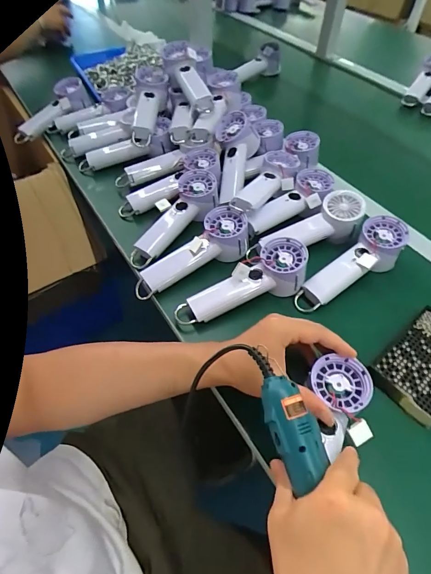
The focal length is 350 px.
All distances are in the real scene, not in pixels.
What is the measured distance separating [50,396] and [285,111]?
103.3 cm

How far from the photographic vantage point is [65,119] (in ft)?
2.47

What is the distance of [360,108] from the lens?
102.7 cm

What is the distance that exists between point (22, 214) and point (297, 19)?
1348mm

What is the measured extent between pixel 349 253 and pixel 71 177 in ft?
1.76

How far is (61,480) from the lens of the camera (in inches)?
18.02

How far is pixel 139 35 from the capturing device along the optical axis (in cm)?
98.5

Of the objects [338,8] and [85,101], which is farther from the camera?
[338,8]

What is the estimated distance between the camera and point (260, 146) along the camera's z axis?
2.241 ft

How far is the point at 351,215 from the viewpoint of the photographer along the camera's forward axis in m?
0.55

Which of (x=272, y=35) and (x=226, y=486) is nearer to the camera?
(x=226, y=486)

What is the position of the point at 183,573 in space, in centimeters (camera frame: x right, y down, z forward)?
(-4.2, 37.7, 46.6)

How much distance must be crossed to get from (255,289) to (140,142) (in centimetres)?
37.9

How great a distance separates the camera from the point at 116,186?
65.0 centimetres

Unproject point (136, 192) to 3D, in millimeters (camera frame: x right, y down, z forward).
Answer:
(-135, -162, 607)

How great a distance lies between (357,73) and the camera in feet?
3.48

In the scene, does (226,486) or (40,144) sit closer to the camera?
(226,486)

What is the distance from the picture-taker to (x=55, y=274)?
67.4cm

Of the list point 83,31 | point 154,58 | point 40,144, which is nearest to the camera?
point 154,58

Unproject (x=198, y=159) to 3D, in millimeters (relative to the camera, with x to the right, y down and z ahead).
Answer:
(-30, -228, 633)

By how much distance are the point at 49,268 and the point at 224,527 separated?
52.9cm

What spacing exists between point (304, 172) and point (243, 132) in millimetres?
133

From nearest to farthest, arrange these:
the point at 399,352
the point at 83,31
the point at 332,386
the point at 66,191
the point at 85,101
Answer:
the point at 332,386, the point at 399,352, the point at 66,191, the point at 85,101, the point at 83,31
